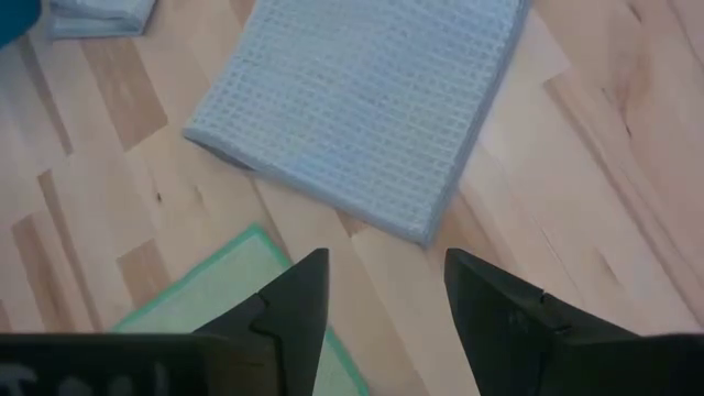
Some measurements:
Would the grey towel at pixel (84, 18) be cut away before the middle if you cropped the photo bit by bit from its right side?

no

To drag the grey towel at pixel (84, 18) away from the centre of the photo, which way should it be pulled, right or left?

left

